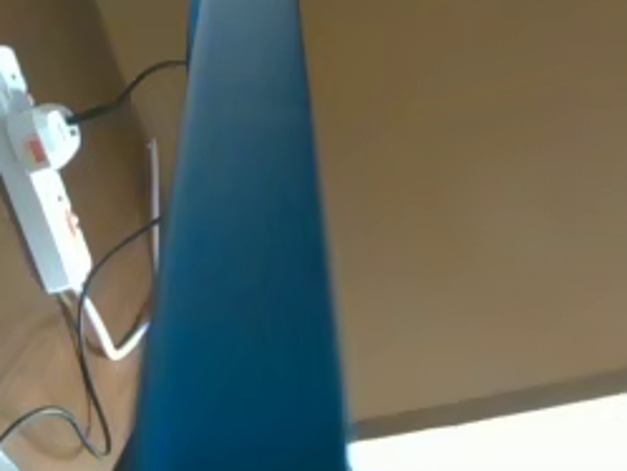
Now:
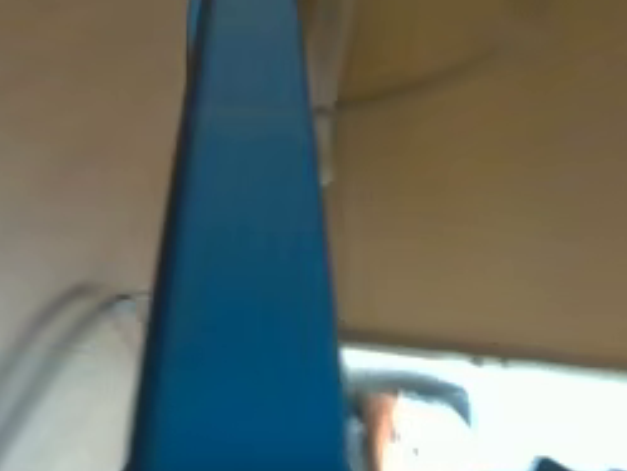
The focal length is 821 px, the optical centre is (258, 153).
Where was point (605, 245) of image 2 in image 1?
[427, 302]
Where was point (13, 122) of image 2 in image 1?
out of view
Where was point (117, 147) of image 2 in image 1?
out of view
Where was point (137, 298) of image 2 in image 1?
out of view
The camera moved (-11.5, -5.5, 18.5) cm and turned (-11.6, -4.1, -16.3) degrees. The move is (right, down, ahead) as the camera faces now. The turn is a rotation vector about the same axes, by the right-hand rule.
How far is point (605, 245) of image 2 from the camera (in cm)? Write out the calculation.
In image 1: (427, 302)
Lens distortion: small
With the camera's turn undone = (427, 302) rotated by (11.6, 4.1, 16.3) degrees = (459, 187)
Shift in x = 459 − 605 = -146 px
Pixels from centre = 459 − 258 = 201 px
Depth = (focal length × move right − pixels from centre × move ahead) / shift = (821 × (-11.5) − 201 × 18.5) / (-146) = (-9441.5 − 3718.5) / (-146) = -13160 / (-146) = 90.1 cm
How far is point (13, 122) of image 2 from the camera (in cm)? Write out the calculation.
In image 1: out of view, so can't triangulate
Depth by eye ≈ 26.4 cm
